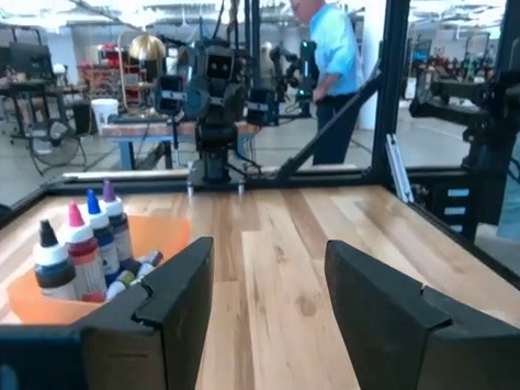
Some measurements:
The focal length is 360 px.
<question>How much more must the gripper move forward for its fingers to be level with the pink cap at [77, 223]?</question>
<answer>approximately 23.6 centimetres</answer>
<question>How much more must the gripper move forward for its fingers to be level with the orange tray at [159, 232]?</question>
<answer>approximately 32.7 centimetres</answer>
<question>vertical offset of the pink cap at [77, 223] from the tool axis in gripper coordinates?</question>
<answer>down by 9.6 centimetres</answer>
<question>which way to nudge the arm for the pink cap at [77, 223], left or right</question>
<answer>left</answer>
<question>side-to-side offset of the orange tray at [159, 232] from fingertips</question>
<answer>left by 12.2 centimetres</answer>
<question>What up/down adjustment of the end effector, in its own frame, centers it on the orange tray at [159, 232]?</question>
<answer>down by 15.0 centimetres</answer>
